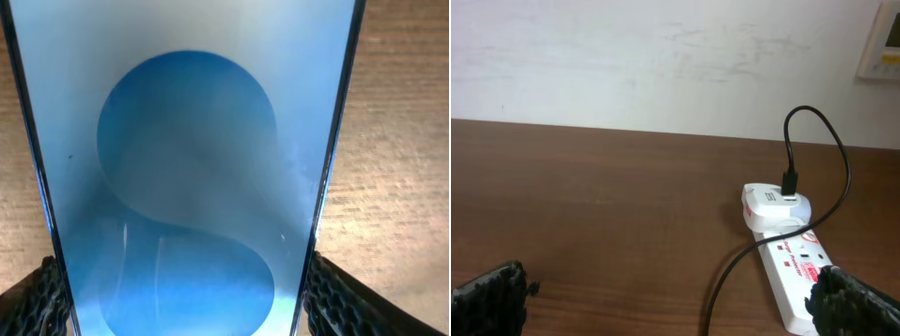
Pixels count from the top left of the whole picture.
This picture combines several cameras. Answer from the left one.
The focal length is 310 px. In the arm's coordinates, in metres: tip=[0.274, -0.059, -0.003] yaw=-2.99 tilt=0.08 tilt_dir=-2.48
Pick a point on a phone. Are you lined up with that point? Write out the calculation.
Phone: at (188, 167)
Where the gripper would land: (187, 275)
Offset right in the picture ≈ 0.001 m
Offset up in the picture ≈ 0.038 m
Picture right, in the arm's axes = (cos(yaw), sin(yaw)) = (cos(-2.99), sin(-2.99)) = (-0.989, -0.151)
Picture up, in the arm's axes = (-sin(yaw), cos(yaw)) = (0.151, -0.989)
Move = offset right × picture right + offset up × picture up = 0.001 × (-0.989, -0.151) + 0.038 × (0.151, -0.989) = (0.005, -0.038) m
New position = tip + move = (0.274, -0.059) + (0.005, -0.038) = (0.279, -0.097) m
Distance to move = √(0.005² + (-0.038)²) = 0.038 m
Lined up (within 0.02 m)? 0.038 ≥ 0.02, so no
